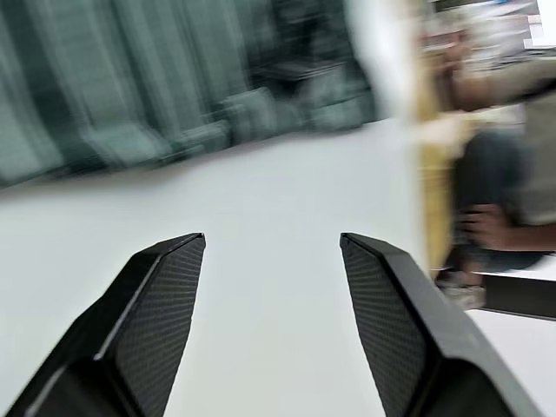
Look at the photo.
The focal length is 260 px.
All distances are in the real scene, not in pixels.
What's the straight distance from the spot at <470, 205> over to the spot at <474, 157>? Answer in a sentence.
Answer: Measured point to point, the spot at <470, 205> and the spot at <474, 157> are 14.5 centimeters apart.
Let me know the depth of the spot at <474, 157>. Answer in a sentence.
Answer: The distance from the camera to the spot at <474, 157> is 79.8 centimeters.
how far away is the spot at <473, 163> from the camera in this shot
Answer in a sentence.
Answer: The camera's distance to the spot at <473, 163> comes out to 79.4 centimeters.
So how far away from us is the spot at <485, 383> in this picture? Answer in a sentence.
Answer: The estimated depth of the spot at <485, 383> from the camera is 4.8 centimeters.
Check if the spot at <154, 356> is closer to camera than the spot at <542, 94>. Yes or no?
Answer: Yes.
